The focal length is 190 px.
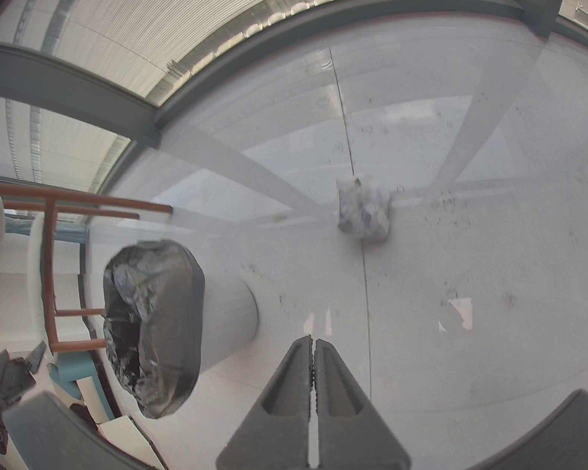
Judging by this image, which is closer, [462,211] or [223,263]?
[462,211]

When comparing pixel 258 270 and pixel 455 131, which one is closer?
pixel 455 131

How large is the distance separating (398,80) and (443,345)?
1.662ft

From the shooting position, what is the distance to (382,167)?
0.307 metres

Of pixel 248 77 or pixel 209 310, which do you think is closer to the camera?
pixel 209 310

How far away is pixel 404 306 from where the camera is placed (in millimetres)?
269

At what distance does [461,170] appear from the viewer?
9.52 inches

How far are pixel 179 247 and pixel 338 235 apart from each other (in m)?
0.276

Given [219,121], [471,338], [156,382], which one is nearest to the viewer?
[156,382]

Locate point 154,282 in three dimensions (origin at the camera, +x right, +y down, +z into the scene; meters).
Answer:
(-0.183, 0.060, 0.221)

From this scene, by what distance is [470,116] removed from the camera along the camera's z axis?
0.760 feet

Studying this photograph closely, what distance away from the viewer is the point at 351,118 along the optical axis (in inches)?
13.40

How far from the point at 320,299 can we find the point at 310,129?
13.49 inches

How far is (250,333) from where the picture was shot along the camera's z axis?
376 mm

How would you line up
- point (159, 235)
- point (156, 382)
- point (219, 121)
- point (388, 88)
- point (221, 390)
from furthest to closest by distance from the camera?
point (159, 235) > point (219, 121) > point (221, 390) > point (388, 88) > point (156, 382)

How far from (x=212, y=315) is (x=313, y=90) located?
0.506 meters

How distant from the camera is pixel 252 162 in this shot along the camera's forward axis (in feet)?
1.462

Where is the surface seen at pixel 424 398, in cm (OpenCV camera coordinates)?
(22.2, 28.7, 22.6)

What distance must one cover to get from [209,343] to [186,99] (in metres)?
0.808

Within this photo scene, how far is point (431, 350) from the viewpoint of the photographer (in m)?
0.237

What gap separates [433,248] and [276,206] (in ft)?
0.991

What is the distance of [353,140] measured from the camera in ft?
1.100

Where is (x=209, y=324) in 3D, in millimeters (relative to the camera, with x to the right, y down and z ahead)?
(-137, 139, 280)
